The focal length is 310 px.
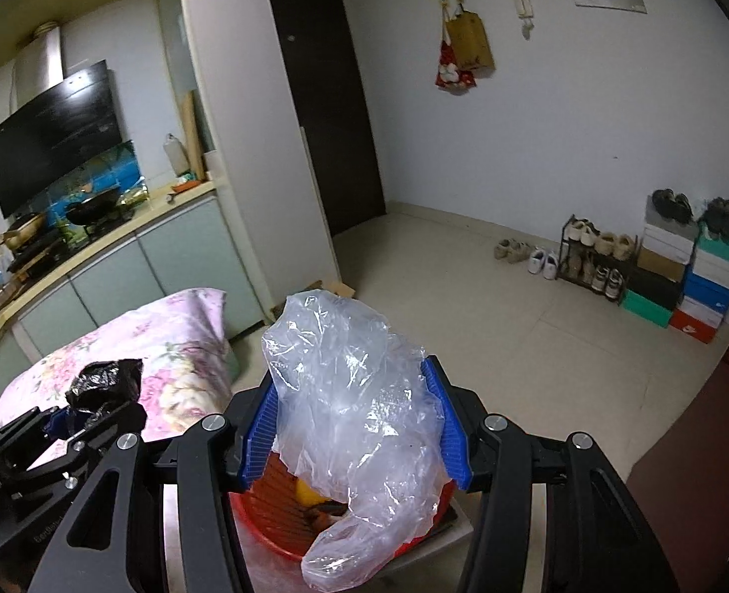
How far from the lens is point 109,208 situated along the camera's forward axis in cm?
100.9

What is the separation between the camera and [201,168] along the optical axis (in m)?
1.046

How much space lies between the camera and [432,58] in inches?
55.39

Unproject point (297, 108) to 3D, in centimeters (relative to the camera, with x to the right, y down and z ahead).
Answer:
(-43.9, -124.2, 172.1)

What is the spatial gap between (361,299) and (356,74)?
5.532 feet

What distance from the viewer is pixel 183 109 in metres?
0.969

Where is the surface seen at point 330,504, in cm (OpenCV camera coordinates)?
(-3.5, 22.6, 27.6)

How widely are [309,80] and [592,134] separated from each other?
1.755 m

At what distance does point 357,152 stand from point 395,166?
30.5 centimetres

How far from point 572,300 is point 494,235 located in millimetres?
753

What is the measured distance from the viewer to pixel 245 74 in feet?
2.499

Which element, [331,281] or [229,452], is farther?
[331,281]

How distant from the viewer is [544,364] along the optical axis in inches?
39.35

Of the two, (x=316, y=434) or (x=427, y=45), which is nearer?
(x=316, y=434)

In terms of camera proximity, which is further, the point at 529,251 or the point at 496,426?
the point at 529,251

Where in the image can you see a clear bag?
[352,401]

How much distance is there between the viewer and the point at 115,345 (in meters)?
0.394

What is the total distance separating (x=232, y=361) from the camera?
1.224m
